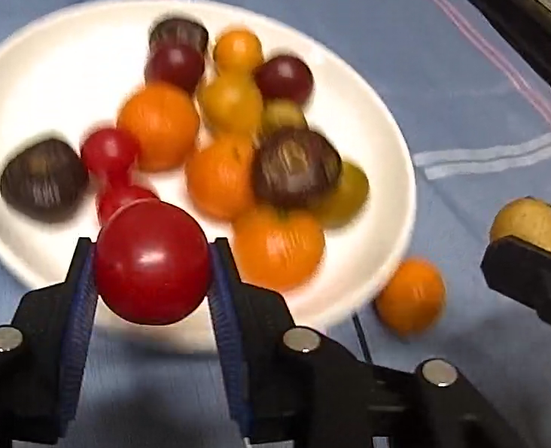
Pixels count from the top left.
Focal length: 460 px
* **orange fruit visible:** Y
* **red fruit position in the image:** <153, 264>
